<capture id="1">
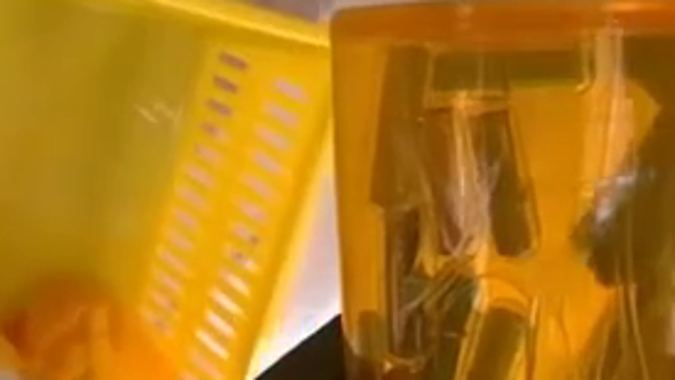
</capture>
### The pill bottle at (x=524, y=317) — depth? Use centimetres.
6.8 cm.

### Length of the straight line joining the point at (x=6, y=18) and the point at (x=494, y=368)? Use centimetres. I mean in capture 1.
17.8 cm.

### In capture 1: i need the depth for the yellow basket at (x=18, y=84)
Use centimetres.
21.7 cm.

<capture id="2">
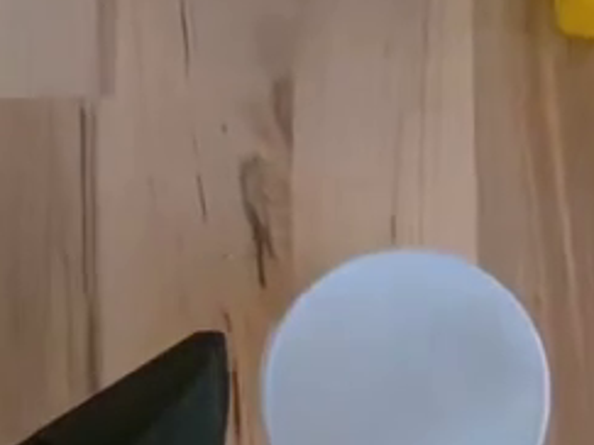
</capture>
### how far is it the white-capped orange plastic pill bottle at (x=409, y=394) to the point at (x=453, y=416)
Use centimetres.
0.7 cm.

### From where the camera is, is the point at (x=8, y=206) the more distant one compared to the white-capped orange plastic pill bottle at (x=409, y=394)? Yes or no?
Yes.

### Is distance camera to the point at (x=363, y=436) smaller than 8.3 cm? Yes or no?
No.

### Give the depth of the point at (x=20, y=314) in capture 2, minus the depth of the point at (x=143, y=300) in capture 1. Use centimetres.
-6.1 cm.

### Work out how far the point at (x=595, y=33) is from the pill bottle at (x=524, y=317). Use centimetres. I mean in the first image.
2.5 cm.

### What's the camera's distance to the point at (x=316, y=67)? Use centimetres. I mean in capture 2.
19.6 cm.

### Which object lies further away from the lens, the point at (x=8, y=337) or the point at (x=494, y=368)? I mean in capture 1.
The point at (x=8, y=337).

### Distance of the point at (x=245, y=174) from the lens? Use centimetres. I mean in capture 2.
19.4 cm.

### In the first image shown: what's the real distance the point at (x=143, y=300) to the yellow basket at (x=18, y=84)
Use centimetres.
7.6 cm.

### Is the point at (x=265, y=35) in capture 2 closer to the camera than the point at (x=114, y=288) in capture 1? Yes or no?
Yes.

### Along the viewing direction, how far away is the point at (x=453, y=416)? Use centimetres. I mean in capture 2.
11.8 cm.

